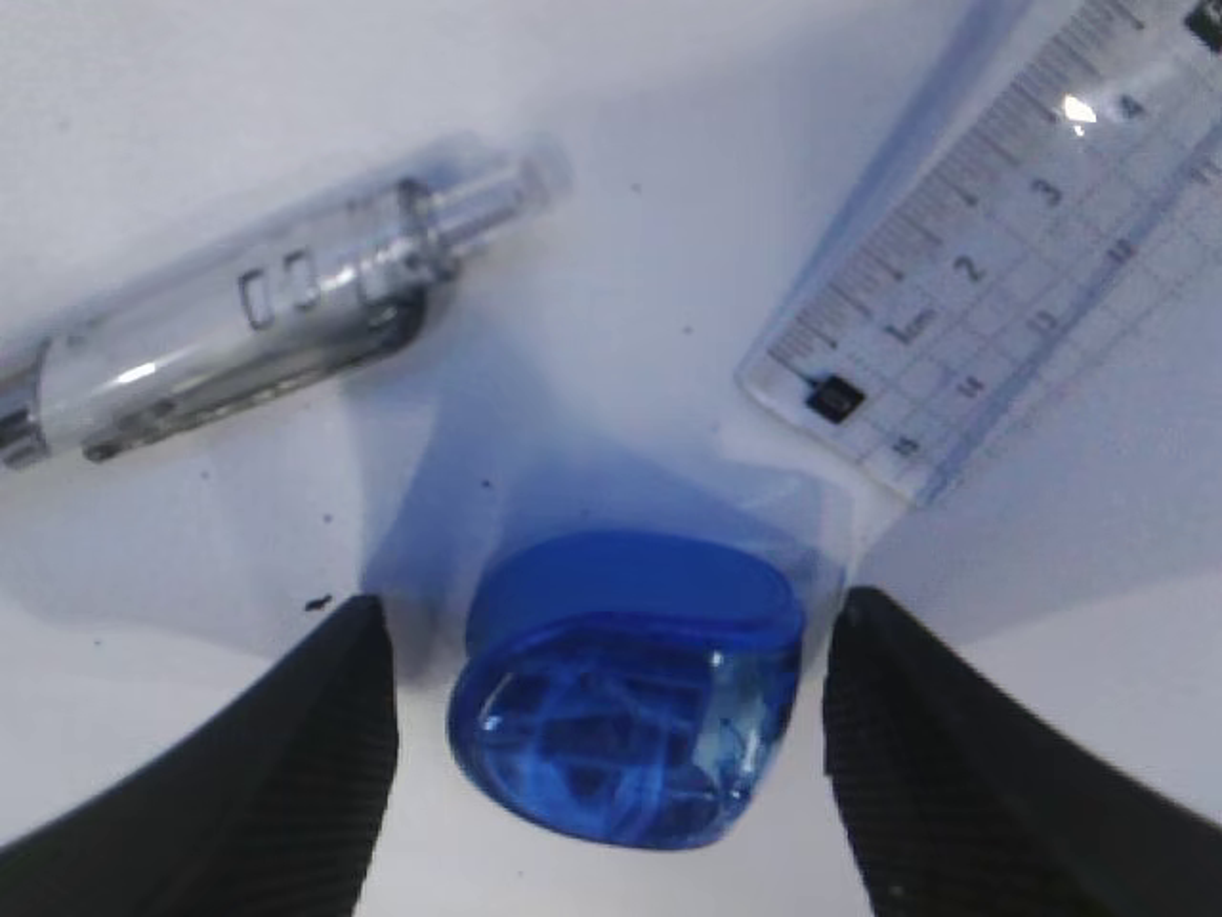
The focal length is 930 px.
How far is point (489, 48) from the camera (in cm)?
8.9
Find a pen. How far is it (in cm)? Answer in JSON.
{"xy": [270, 335], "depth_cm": 9.3}
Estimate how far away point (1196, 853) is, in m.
0.066
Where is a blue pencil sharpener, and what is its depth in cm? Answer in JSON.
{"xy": [621, 709], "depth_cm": 10.6}
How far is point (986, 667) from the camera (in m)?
0.127
